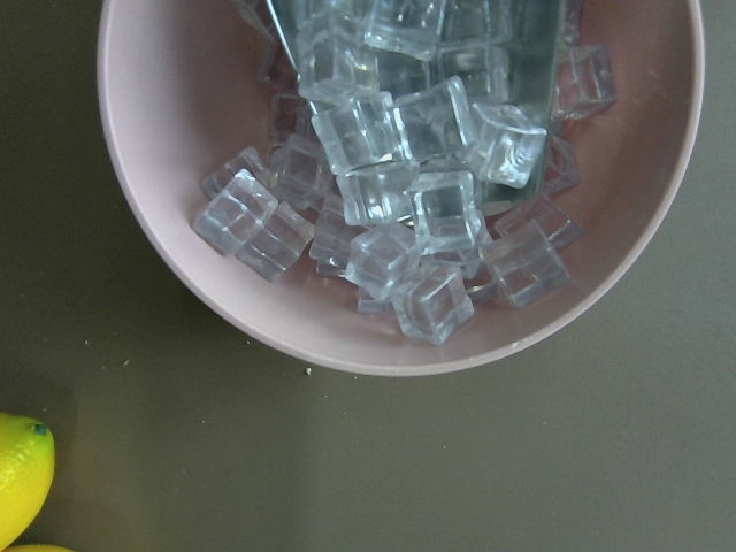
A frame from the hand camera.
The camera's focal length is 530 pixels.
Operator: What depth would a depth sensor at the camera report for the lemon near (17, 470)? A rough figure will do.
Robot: 10 inches
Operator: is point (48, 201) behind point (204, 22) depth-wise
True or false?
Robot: true
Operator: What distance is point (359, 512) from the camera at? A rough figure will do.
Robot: 12 inches
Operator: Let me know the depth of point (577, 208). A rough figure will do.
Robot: 9 inches
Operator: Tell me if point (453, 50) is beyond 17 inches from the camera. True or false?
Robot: false
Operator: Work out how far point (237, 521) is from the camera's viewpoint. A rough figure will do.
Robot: 12 inches
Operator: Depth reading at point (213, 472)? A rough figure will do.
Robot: 12 inches
